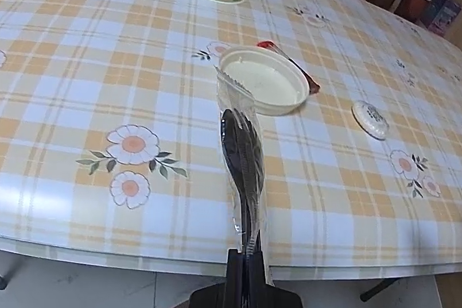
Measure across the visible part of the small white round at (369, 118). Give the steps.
True size ≈ 5.0 cm
Edge pixels: (355, 101), (385, 137)
Apparent size = sqrt((385 - 355)^2 + (137 - 101)^2) = 47 px
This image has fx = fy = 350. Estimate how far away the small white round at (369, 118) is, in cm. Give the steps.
Distance from the camera = focal length * true size / apparent size = 350 * 5.0 / 47 = 37.2 cm
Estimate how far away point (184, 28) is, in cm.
37.1
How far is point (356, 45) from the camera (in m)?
0.50
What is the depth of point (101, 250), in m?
0.21
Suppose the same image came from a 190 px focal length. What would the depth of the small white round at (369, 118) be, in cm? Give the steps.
Distance from the camera = focal length * true size / apparent size = 190 * 5.0 / 47 = 20.2 cm
